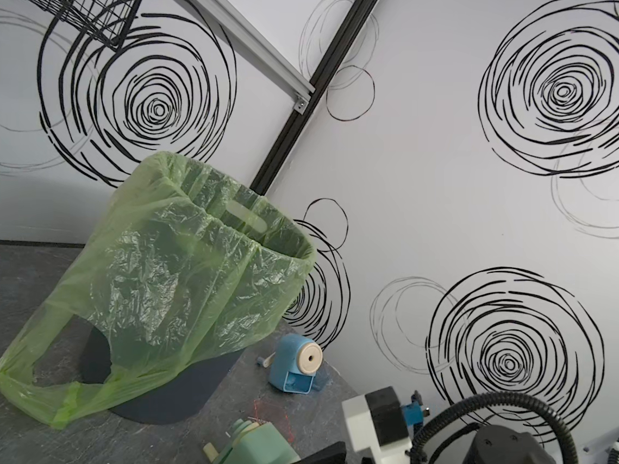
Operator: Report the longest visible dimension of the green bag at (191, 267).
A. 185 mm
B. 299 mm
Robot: B.
